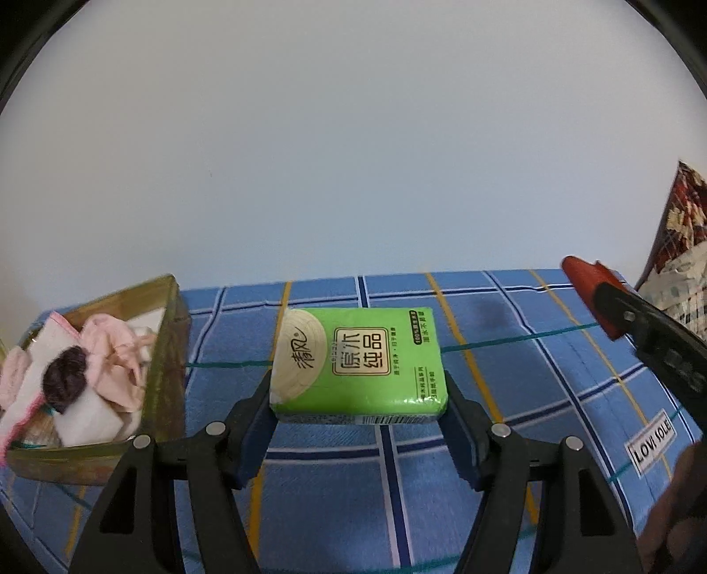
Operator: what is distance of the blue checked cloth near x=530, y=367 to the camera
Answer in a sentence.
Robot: The depth is 6.9 in.
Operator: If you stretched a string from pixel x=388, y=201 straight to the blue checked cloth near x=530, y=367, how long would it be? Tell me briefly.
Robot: Roughly 7.9 in in a straight line.
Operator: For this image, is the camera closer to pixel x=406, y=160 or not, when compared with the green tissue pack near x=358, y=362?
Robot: no
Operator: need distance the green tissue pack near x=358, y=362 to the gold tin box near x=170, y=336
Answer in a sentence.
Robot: My estimate is 6.0 in.
